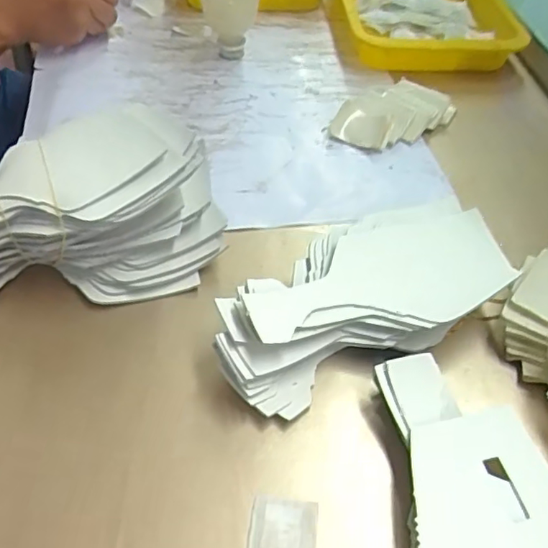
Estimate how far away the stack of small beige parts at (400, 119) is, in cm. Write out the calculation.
Opposite edges: (334, 137), (448, 96)
True span ≈ 11.9 cm
Apparent span = √((448 - 334)² + (137 - 96)²) = 121 px
Focal length ≈ 570 px
Distance = focal length × true span / apparent span = 570 × 11.9 / 121 = 56.1 cm
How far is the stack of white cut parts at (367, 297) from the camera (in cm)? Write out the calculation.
Opposite edges: (223, 372), (490, 232)
True span ≈ 20.4 cm
Apparent span = √((490 - 223)² + (372 - 232)²) = 301 px
Distance = focal length × true span / apparent span = 570 × 20.4 / 301 = 38.6 cm
